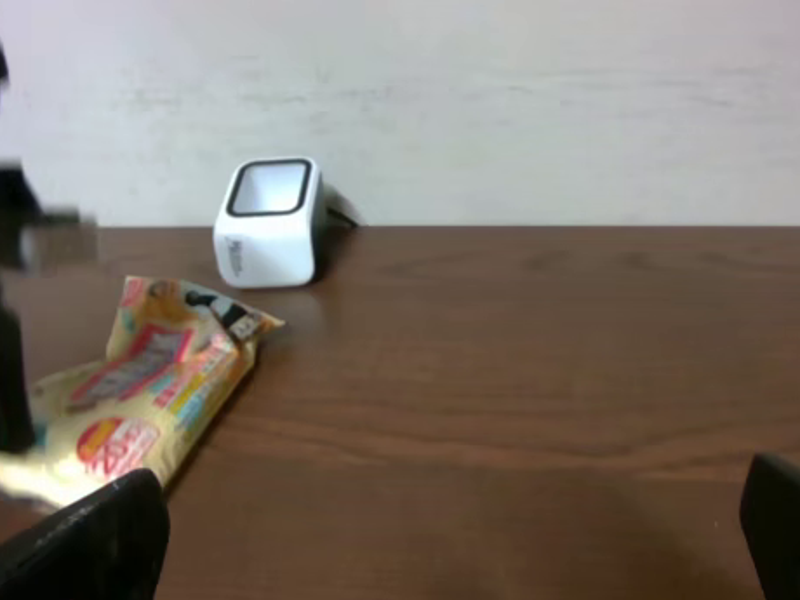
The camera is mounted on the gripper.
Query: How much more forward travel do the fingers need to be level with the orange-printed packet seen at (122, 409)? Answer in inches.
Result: 8.0
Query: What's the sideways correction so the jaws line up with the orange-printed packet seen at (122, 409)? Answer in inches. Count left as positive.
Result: 7.5
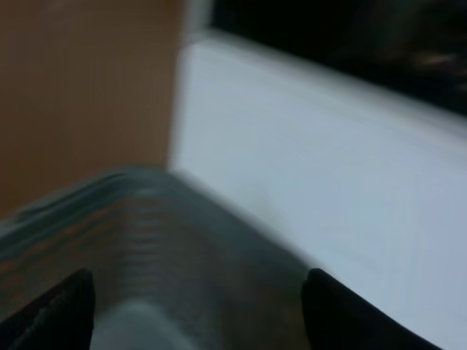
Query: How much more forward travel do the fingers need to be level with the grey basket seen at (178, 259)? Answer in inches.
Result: 10.4
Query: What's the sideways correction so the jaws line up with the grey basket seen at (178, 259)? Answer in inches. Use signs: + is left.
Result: 1.0
